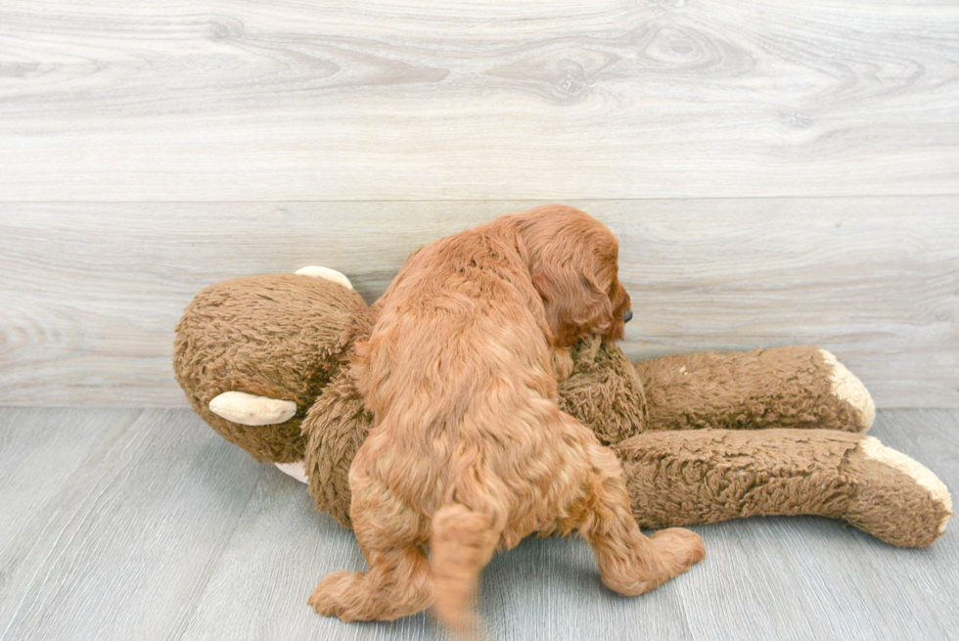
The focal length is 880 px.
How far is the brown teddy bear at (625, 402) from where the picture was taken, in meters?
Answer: 0.794 meters.
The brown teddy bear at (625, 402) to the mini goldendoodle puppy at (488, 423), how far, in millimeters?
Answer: 204 millimeters.
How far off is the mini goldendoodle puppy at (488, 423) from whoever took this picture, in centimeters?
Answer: 63.3 centimeters.
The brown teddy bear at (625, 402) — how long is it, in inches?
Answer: 26.8 inches.
